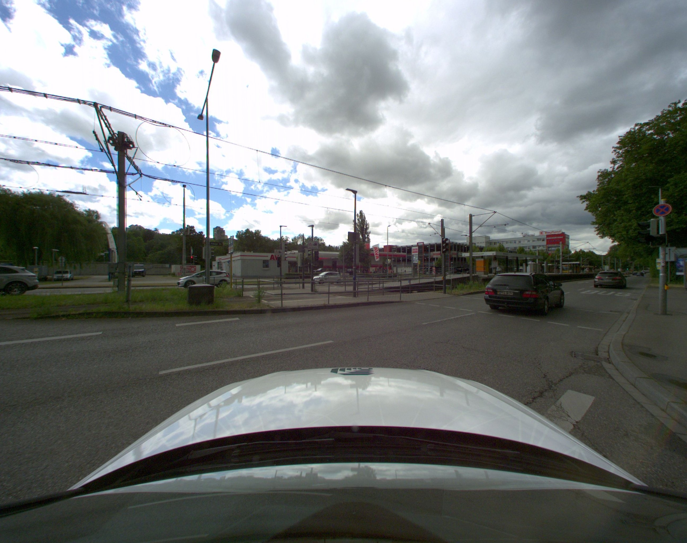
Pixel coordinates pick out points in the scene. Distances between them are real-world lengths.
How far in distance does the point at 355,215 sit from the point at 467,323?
24.7 feet

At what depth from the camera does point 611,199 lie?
36385 mm

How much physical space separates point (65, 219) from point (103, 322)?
2109 inches

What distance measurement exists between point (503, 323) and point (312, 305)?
20.1 ft

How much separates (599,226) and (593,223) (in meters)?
0.84

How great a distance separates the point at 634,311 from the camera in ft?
30.8

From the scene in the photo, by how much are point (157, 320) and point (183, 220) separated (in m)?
27.0

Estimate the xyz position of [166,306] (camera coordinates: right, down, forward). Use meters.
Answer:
(-6.01, 1.18, 8.46)

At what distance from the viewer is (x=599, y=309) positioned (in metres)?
10.3

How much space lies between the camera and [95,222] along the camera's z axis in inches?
1755

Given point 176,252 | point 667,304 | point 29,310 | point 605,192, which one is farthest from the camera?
point 176,252

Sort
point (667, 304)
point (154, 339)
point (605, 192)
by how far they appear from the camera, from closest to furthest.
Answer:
point (154, 339)
point (667, 304)
point (605, 192)

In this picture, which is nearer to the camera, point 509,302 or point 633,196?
point 509,302

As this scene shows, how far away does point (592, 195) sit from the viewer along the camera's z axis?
37.3m

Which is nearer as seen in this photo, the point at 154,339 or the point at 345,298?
the point at 154,339

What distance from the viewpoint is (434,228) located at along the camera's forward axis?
99.9 ft

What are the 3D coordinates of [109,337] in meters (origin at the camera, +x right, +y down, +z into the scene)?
(-5.17, 1.45, 5.57)

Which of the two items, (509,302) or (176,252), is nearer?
(509,302)

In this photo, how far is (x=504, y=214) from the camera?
2613 cm

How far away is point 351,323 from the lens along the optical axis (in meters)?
7.21

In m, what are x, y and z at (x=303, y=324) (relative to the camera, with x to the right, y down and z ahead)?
(-1.20, 1.46, 6.92)

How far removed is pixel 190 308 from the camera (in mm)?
8080

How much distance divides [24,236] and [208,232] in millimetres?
50285
